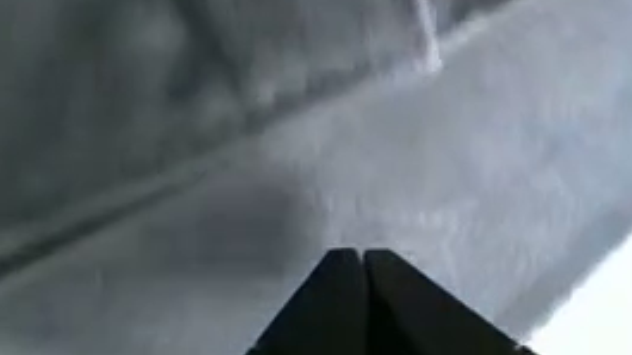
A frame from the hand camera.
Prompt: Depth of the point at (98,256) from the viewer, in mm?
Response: 127 mm.

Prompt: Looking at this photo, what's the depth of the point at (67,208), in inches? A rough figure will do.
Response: 5 in.

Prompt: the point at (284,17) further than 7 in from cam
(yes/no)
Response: No.

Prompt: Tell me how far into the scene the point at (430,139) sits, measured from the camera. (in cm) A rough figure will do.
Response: 13 cm.

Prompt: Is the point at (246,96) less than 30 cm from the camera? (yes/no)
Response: Yes.

